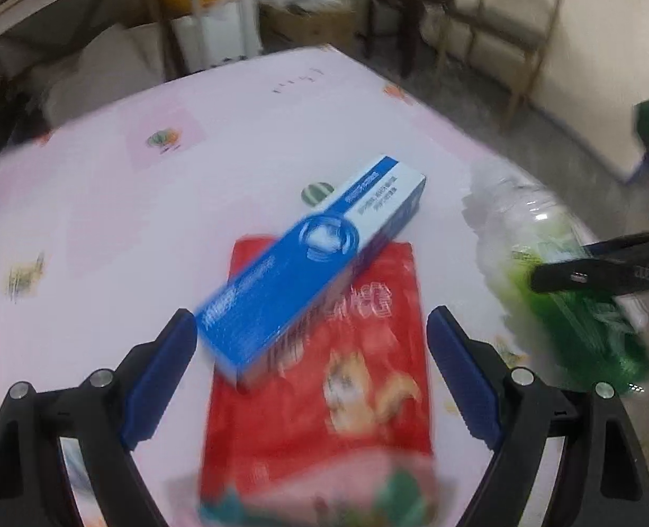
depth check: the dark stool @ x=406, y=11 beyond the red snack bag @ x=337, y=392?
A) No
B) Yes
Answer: B
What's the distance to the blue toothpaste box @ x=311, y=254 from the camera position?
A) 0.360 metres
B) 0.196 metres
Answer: B
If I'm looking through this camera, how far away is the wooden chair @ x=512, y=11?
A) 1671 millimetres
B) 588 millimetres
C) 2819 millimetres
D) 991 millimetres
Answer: D
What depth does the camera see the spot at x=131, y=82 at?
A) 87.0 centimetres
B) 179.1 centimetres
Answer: A
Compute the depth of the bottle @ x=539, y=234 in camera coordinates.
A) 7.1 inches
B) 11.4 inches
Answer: A
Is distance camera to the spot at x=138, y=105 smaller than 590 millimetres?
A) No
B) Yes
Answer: B
